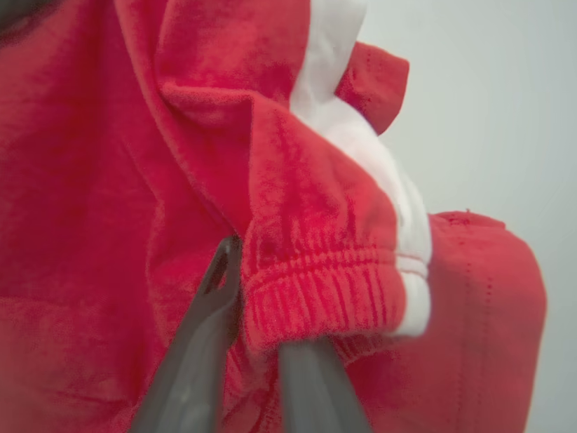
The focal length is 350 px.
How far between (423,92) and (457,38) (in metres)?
0.070

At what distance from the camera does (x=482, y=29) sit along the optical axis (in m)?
0.410

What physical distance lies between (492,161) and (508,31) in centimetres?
14.5

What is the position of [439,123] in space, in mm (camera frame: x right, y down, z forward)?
(200, -123, 479)

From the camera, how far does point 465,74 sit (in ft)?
1.441

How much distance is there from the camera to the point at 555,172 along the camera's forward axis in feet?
1.359

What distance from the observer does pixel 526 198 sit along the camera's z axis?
1.454 feet

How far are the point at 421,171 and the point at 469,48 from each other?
0.162 meters

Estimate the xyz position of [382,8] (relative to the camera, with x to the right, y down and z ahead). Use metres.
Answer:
(0.121, -0.272, 0.470)

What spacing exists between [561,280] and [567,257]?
0.110 ft

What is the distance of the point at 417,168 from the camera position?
20.53 inches

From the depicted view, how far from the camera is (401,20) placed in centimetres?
46.2

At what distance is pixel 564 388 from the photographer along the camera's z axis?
1.609ft

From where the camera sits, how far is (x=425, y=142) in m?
0.501

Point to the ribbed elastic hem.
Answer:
(266,295)
